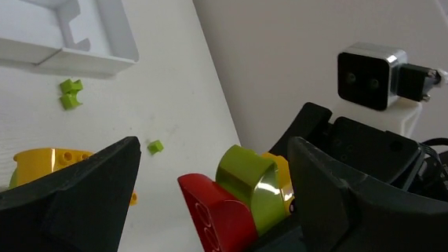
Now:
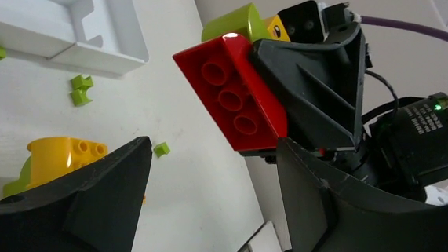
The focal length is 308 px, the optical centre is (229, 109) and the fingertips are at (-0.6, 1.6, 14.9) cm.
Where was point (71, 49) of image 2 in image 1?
[58, 54]
